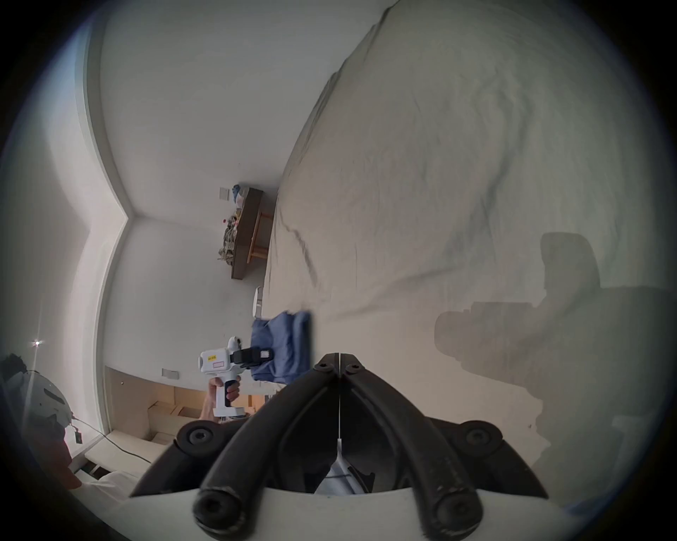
Q1. I'd like to know which is nearer the camera: the spot at (447, 272) or the spot at (286, 275).
A1. the spot at (447, 272)

Q2. Answer this for the image: the spot at (457, 284) closer to the camera than the spot at (223, 186)?
A2. yes

Q3. What is the distance between the camera and the spot at (319, 268)?
A3. 44.5cm

